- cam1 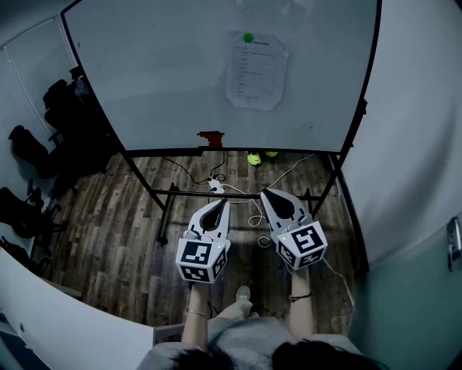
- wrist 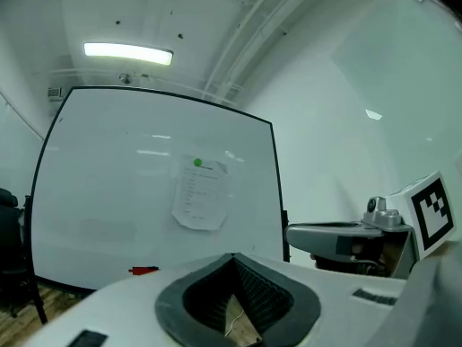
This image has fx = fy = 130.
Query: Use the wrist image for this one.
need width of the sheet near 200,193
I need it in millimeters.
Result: 224
